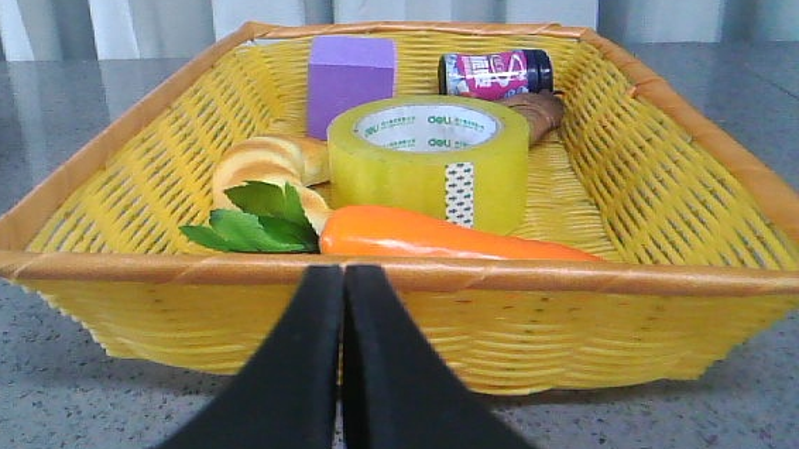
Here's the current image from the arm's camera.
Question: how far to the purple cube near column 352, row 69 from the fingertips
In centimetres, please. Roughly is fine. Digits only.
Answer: 36

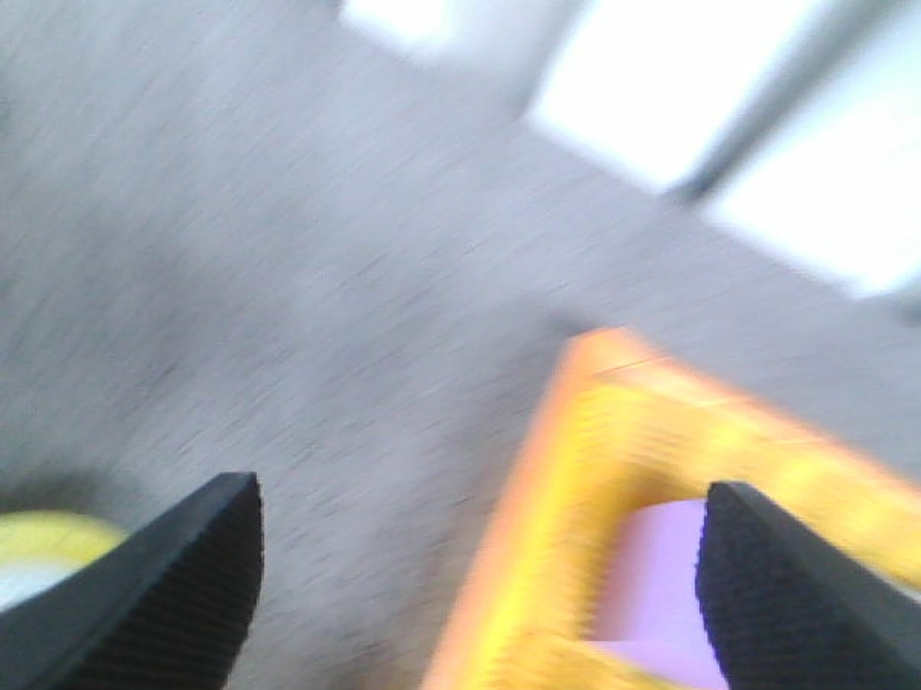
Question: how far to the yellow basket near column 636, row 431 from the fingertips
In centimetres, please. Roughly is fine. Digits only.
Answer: 24

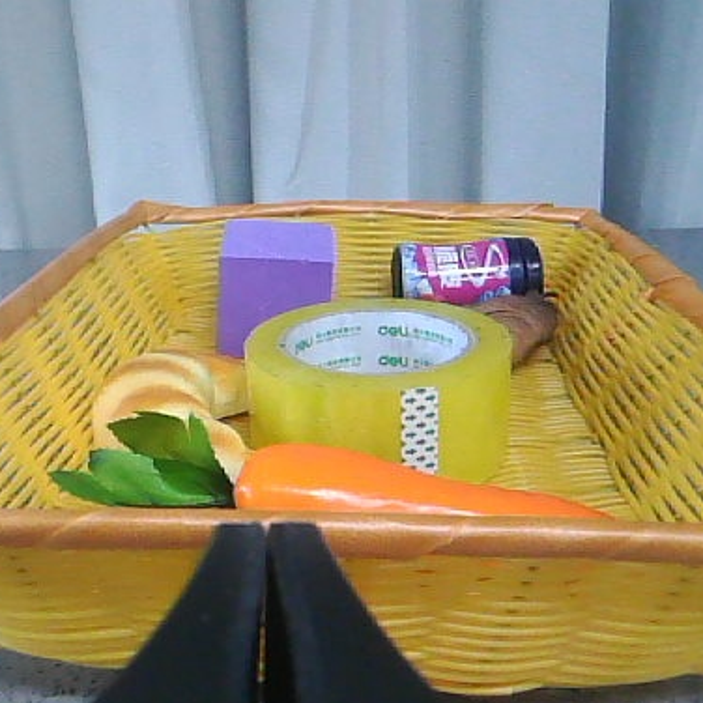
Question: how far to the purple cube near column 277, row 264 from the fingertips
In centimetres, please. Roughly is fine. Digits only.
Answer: 36

